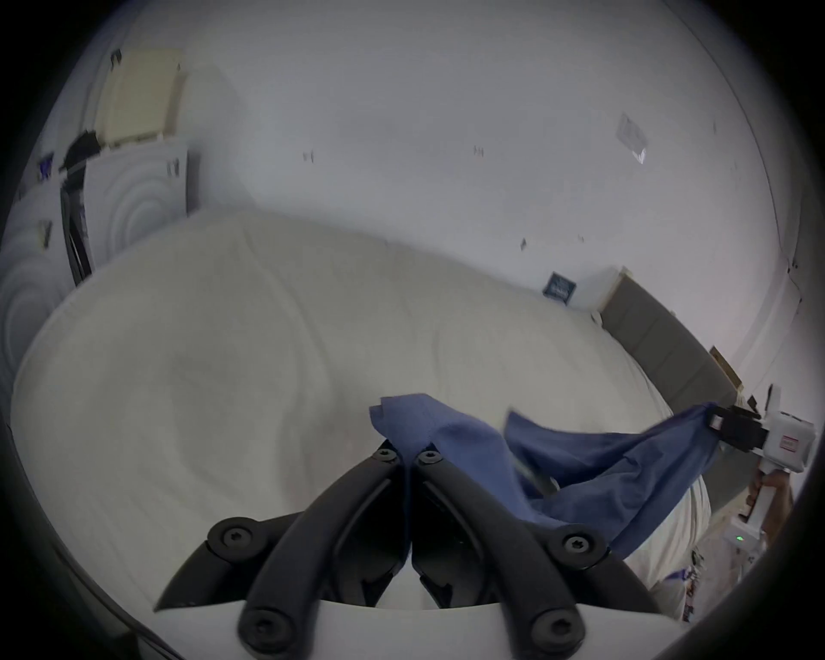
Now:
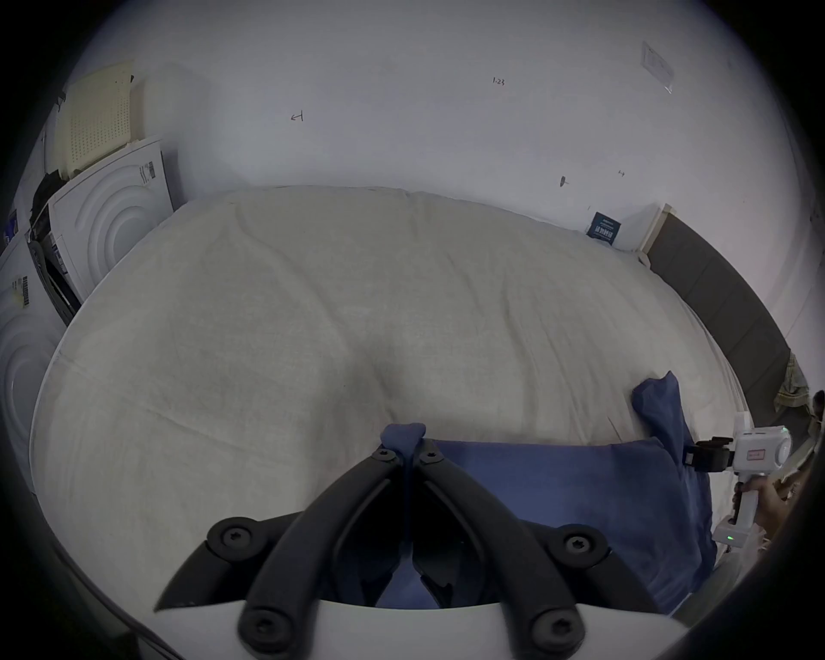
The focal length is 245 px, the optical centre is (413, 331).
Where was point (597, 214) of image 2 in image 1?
[554, 274]
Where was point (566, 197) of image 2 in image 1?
[525, 258]
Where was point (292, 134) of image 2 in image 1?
[301, 171]
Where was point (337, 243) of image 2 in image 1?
[320, 275]
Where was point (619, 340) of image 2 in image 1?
[536, 377]
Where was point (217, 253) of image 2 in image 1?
[227, 262]
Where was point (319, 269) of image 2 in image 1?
[304, 292]
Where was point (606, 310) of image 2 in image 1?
[532, 354]
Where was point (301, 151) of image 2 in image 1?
[306, 187]
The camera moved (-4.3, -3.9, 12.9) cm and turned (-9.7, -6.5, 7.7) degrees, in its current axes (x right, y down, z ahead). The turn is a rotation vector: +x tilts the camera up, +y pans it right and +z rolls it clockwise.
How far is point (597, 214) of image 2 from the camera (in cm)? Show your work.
Same point in image 1: (554, 274)
Lens distortion: too large to triangulate
Depth ~ 77.5 cm
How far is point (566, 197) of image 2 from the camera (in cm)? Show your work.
Same point in image 1: (525, 258)
Lens distortion: too large to triangulate
Depth ~ 74.7 cm
